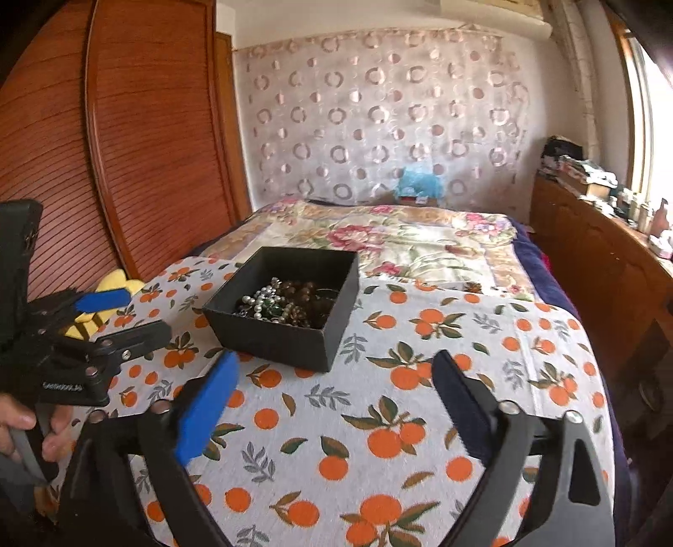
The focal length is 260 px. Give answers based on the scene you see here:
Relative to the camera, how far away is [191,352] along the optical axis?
0.835 ft

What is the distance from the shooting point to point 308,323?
26.2 centimetres

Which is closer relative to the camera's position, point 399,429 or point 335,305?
point 399,429

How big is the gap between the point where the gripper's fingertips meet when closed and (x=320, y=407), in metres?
0.096

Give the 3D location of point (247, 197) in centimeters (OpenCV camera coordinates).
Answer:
(-80.7, -80.5, 221.6)

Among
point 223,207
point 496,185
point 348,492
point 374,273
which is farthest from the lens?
point 496,185

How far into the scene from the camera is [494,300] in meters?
0.277

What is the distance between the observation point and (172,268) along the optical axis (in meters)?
0.425

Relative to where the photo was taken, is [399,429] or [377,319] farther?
[377,319]

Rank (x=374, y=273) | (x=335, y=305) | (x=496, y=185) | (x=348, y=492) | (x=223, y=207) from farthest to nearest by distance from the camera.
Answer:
(x=496, y=185)
(x=223, y=207)
(x=374, y=273)
(x=335, y=305)
(x=348, y=492)

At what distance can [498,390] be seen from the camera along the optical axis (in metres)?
0.185

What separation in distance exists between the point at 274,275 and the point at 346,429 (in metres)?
0.213

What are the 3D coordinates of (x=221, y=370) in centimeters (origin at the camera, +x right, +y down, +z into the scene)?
(-4.7, 3.5, 9.5)

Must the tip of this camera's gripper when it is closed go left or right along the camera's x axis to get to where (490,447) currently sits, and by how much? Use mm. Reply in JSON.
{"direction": "right", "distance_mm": 44}

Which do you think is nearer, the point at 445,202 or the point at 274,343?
the point at 274,343

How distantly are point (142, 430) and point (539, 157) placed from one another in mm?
2334

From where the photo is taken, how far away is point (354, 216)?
130.1 cm

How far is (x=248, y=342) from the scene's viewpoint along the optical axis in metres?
0.233

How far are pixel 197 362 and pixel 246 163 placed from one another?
2.277 m

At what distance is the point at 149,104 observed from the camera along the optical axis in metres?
0.633

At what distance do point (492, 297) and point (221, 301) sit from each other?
1.039 ft

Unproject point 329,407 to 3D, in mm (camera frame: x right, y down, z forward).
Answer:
(-5, 102, 198)

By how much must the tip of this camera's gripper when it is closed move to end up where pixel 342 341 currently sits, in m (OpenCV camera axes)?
(0.006, 0.021, 0.127)

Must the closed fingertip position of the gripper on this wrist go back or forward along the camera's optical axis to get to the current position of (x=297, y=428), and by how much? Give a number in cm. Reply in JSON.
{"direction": "forward", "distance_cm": 5.4}

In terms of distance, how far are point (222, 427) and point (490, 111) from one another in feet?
7.070

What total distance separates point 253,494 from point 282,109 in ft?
7.469

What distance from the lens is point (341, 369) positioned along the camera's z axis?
22.9 centimetres
